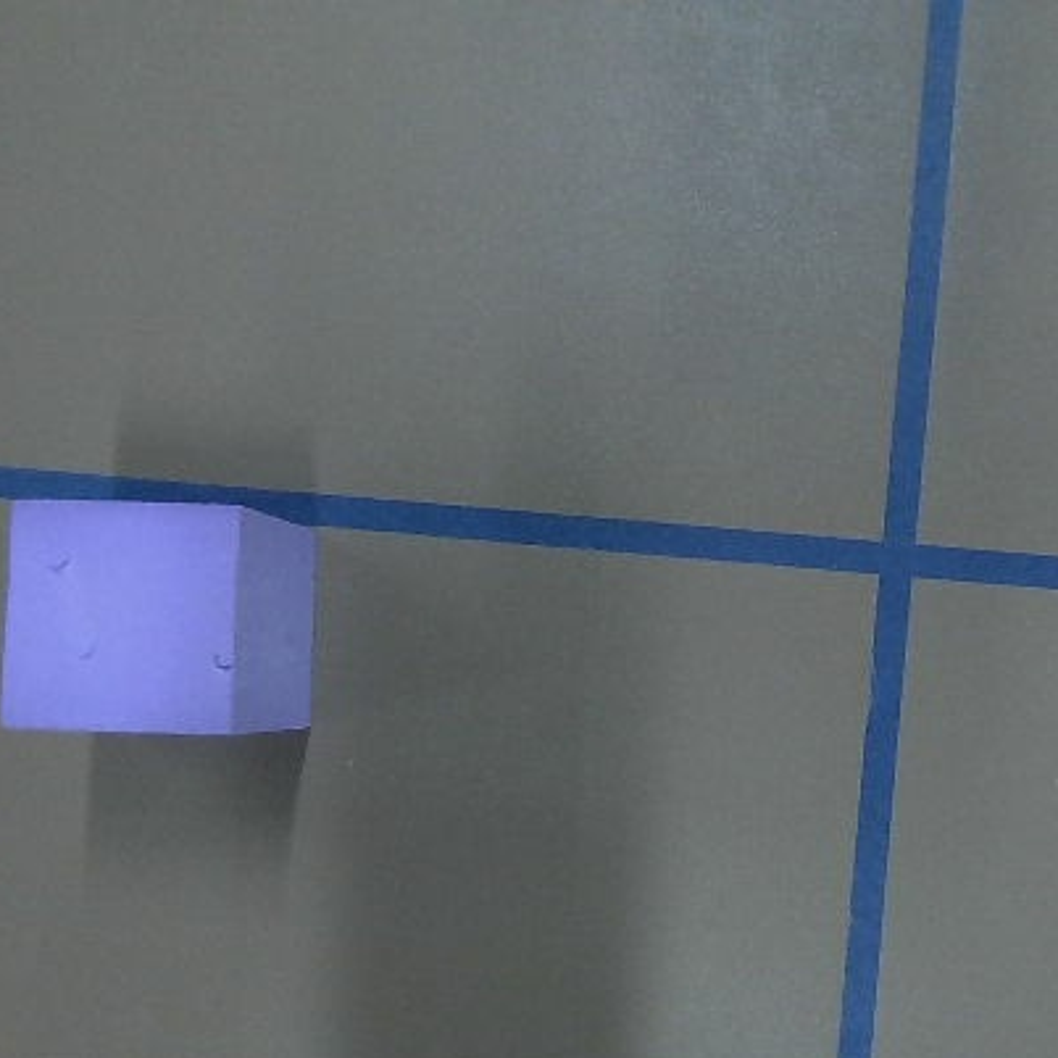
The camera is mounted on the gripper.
| grip width for the purple block near 153,617 | 8 cm |
